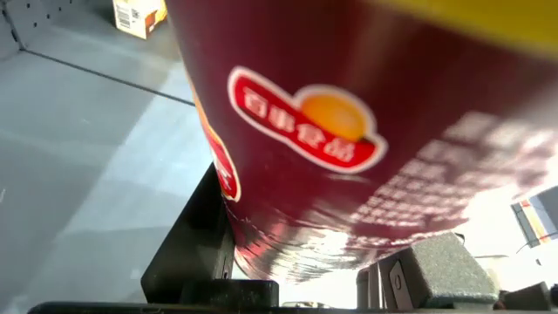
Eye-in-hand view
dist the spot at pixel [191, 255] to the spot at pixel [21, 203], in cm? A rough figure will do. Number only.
26

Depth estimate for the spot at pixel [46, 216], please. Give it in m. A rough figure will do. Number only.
0.25

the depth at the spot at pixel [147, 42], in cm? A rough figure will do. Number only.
43

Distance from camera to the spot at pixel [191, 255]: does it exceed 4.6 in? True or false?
False.

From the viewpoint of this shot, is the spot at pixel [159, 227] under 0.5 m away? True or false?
True.

